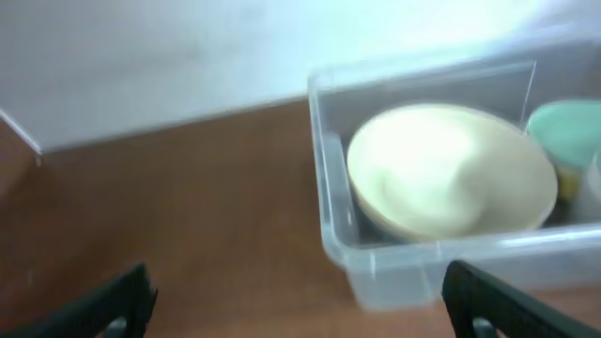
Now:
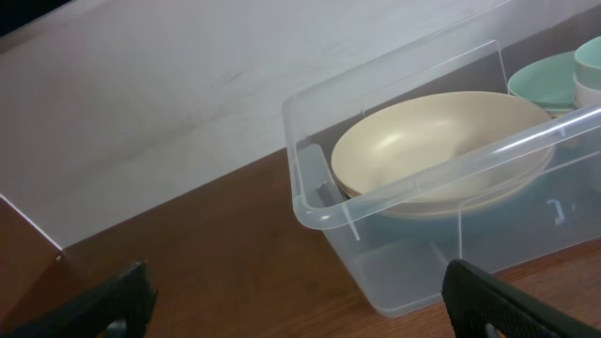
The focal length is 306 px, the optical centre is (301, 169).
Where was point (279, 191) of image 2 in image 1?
[279, 151]
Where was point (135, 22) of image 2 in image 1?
out of view
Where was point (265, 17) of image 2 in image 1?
out of view
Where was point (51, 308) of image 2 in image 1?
[38, 217]
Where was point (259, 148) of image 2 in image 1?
[263, 95]
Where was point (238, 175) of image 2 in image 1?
[237, 118]
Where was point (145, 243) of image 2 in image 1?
[135, 171]
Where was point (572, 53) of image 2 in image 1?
[596, 105]
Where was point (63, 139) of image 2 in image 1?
[47, 38]
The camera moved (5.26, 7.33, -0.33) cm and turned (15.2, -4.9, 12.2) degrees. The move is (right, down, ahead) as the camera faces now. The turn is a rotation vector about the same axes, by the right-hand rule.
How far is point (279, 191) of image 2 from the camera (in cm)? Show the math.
Match in image 1: (279, 151)
Lens distortion: small
With the camera's turn undone = (279, 151) rotated by (-15.2, 4.9, -12.2) degrees = (310, 235)
Shift in y = 235 − 191 = 44 px
Pixels from centre = 235 − 169 = 66 px
Depth = (focal length × move down − pixels from centre × move ahead) ÷ shift = (306 × 7.33 − 66 × (-0.33)) ÷ 44 = (2242.98 − (-21.78)) ÷ 44 = 2264.76 ÷ 44 = 51.5 cm
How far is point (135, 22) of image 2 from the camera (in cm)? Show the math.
Match in image 1: out of view, so can't triangulate
Depth ≈ 51.4 cm
